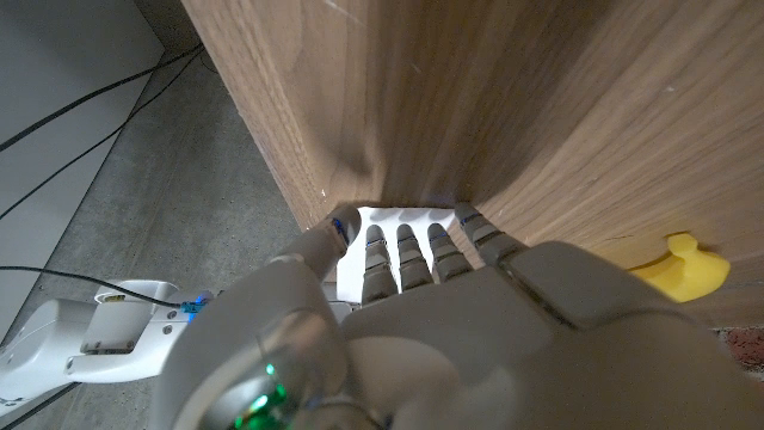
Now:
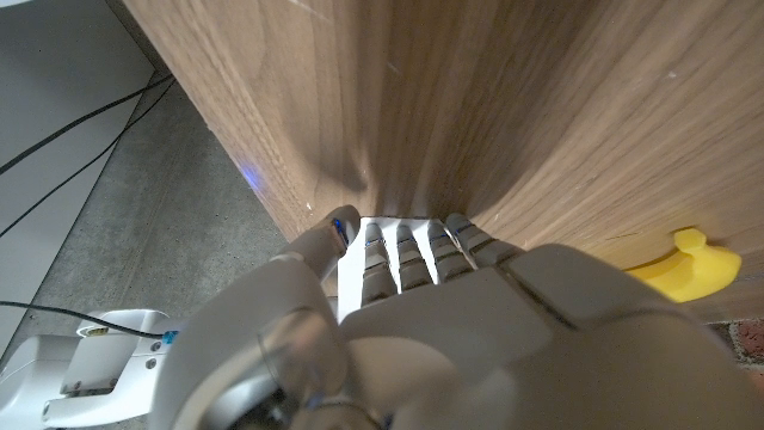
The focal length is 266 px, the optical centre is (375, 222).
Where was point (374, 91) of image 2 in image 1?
[396, 89]
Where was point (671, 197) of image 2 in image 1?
[667, 202]
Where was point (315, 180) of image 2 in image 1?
[333, 169]
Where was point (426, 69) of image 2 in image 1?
[446, 72]
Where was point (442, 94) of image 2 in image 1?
[458, 95]
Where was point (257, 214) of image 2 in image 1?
[262, 199]
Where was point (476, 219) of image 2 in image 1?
[482, 211]
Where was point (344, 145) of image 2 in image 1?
[363, 136]
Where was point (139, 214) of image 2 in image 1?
[146, 193]
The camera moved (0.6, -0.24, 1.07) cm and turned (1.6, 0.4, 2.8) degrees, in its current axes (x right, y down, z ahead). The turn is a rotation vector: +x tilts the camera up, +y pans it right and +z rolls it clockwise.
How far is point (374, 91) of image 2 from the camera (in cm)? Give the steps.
In image 1: (396, 89)
Lens distortion: small, but non-square pixels can throw off triangulation
Estimated depth ~ 10.2 cm
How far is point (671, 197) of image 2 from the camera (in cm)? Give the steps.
In image 1: (667, 202)
Lens distortion: small
Corrected for the turn = (667, 202) rotated by (-1.6, -0.4, -2.8) degrees = (661, 196)
Disparity in x = 661 - 671 = -10 px
Pixels from centre = 661 - 375 = 286 px
Depth = (focal length * move right - pixels from centre * move ahead) / disparity = (266 * 0.6 - 286 * 1.07) / (-10) = (159.6 - 306.02) / (-10) = -146.42 / (-10) = 14.6 cm
